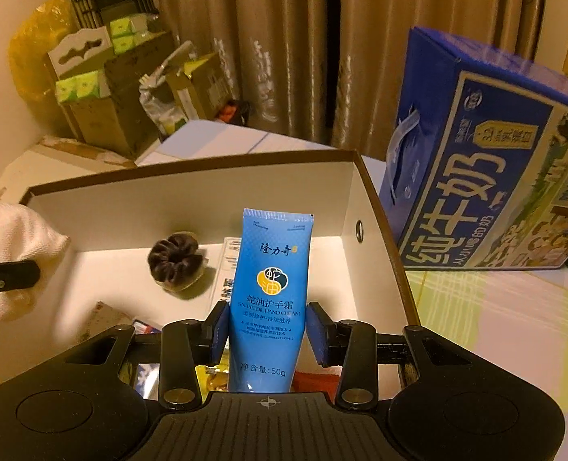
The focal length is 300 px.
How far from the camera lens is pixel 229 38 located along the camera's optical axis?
3.919 ft

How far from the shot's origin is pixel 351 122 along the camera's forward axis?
1427 millimetres

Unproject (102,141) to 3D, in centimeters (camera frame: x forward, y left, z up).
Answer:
(97.1, 68.7, 34.5)

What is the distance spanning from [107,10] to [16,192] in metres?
1.02

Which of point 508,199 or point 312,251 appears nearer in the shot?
point 508,199

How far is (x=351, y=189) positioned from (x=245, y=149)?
23.9cm

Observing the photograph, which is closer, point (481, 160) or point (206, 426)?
point (206, 426)

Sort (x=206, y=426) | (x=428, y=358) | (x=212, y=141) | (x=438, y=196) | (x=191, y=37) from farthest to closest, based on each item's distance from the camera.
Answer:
(x=191, y=37), (x=212, y=141), (x=438, y=196), (x=428, y=358), (x=206, y=426)

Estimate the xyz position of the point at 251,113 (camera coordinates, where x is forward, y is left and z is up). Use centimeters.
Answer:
(160.3, 17.4, 65.2)

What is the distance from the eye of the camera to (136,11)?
1.20 meters

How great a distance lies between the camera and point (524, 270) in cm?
29.1

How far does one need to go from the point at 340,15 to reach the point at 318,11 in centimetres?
8.8

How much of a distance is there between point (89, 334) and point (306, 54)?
132.0 cm

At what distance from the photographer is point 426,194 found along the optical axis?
220 mm

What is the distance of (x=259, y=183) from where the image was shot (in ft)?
0.87

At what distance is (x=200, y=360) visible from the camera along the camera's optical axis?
91 mm

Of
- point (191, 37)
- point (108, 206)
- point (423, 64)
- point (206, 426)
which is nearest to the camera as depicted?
point (206, 426)

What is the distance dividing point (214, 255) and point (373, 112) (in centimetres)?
124.8

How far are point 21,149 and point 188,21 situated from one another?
1.06 meters

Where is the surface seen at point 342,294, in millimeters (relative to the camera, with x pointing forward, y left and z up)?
(288, -57, -62)

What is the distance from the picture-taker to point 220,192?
10.61 inches

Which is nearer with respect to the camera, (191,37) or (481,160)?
(481,160)

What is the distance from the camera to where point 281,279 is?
126 mm
